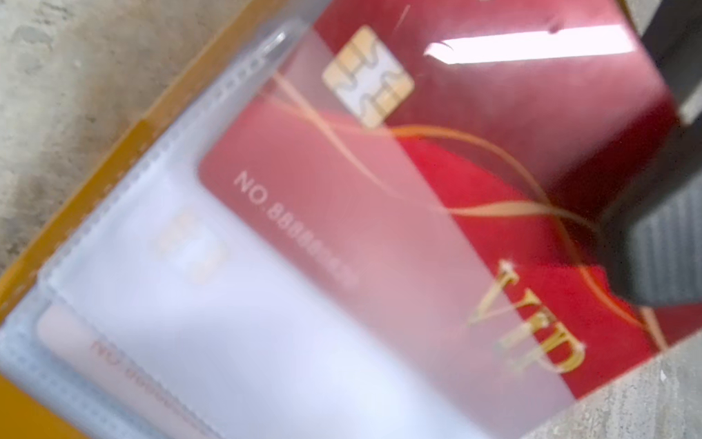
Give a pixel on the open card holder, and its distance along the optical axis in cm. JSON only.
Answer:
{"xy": [10, 428], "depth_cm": 6.1}

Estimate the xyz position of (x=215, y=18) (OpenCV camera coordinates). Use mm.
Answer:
(-33, -44, 108)

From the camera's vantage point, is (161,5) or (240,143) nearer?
(240,143)

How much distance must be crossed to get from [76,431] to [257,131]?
0.054 metres

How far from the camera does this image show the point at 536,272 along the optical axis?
8.4 cm

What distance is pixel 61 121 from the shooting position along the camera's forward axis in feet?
0.260

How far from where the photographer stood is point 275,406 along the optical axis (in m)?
0.077

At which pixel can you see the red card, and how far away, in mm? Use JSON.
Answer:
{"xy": [435, 143], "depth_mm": 74}

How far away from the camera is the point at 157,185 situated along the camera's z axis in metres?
0.063

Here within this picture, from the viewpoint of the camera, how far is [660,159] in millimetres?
79

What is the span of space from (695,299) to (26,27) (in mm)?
119

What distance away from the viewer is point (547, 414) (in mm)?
94

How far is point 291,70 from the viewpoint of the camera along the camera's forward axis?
2.61 inches

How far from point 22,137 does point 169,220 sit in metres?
0.036

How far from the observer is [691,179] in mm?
74

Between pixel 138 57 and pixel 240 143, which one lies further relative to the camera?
pixel 138 57

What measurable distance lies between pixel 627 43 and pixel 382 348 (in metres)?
0.054

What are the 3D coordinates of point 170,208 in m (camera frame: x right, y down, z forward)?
(-0.027, -0.002, 0.065)
